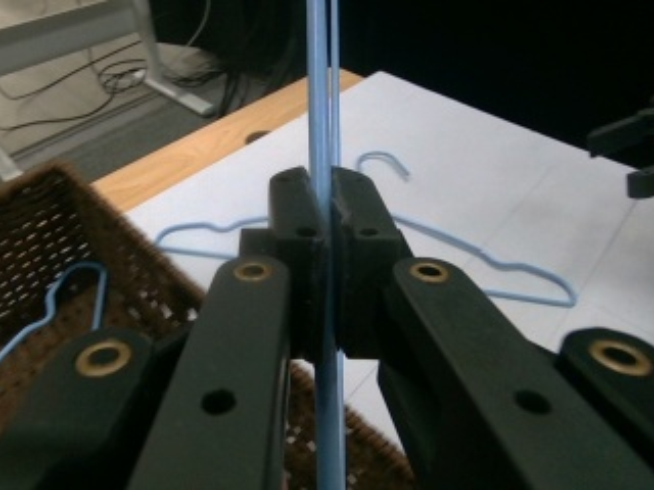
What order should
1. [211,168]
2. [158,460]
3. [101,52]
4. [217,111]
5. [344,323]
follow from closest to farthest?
[158,460] < [344,323] < [211,168] < [217,111] < [101,52]

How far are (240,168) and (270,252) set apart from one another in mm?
450

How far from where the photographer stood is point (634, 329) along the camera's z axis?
0.404m

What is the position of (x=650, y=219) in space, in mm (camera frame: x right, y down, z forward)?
(345, -27, 506)

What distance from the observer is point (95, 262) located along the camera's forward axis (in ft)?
1.250

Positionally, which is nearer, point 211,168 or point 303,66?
point 211,168

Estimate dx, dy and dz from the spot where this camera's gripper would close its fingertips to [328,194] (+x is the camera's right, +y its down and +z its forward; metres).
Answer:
(0.005, -0.008, 0.002)

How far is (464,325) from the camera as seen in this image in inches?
2.69

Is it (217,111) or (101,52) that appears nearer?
(217,111)

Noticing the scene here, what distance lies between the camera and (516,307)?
0.410 meters

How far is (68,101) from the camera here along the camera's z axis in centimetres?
186.5

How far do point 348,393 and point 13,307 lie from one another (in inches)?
11.17

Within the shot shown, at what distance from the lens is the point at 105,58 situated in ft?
7.145

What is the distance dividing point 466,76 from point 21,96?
6.236 ft

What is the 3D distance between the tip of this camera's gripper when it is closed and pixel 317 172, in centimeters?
1.4

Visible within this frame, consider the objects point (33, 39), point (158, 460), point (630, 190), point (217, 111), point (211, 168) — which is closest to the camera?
point (158, 460)

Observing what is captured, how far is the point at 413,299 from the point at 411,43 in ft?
3.761

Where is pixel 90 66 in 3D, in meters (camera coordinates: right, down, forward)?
(-1.177, -0.894, 2.103)

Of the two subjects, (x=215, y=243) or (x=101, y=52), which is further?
(x=101, y=52)

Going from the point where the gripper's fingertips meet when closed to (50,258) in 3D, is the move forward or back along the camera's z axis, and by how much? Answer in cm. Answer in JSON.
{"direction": "forward", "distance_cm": 24.4}

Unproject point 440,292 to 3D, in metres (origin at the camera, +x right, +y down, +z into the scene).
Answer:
(0.019, 0.008, 0.076)

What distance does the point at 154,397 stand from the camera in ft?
0.207

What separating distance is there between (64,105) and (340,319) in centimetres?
218.2

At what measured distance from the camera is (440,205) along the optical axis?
501mm

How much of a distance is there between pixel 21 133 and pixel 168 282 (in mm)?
1845

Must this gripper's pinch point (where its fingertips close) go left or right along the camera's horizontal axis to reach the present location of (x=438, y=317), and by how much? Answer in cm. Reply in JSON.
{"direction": "right", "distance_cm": 2.2}

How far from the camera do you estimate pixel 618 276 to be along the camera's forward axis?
0.446 metres
